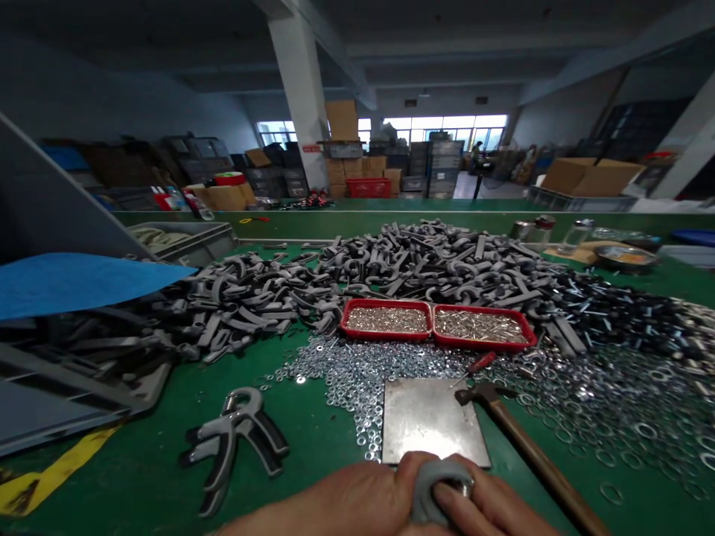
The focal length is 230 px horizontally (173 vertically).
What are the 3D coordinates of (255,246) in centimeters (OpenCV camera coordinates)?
(-44.5, -12.7, 110.3)

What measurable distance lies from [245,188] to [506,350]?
2.075 metres

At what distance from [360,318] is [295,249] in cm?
64.3

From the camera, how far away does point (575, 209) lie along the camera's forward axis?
1.388 meters

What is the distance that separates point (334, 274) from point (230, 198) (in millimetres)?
1429

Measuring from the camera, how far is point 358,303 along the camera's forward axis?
0.570 metres

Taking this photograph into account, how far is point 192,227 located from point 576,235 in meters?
1.625

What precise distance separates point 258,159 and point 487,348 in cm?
528.9

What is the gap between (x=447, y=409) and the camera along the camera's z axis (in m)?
0.351

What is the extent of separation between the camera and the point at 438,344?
1.552ft

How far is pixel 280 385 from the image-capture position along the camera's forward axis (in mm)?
449

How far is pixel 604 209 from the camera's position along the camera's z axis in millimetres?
1378

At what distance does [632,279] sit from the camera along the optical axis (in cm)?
67.0

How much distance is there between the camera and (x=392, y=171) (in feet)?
13.471

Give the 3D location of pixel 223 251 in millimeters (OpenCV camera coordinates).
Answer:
(-579, -93, 1103)

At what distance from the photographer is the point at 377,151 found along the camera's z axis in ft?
23.694

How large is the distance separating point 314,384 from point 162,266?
0.483 m

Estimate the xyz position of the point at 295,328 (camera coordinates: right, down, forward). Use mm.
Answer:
(-150, 204, 591)
